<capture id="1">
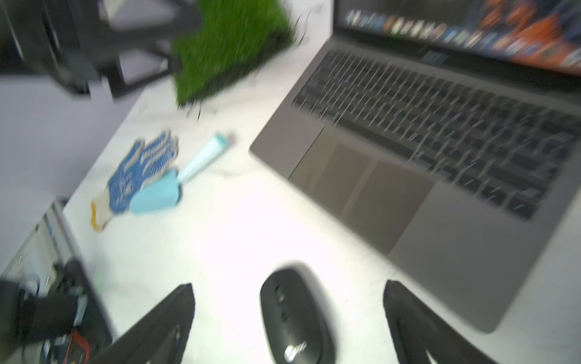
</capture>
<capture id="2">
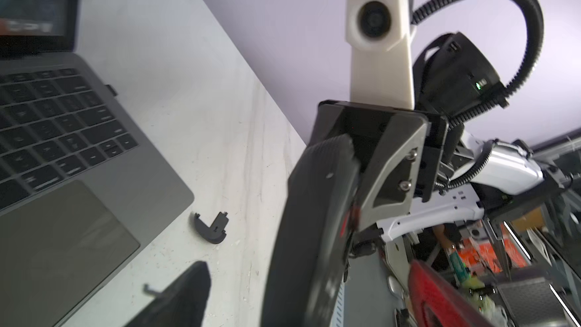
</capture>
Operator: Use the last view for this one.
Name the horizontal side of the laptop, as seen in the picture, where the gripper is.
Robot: Right.
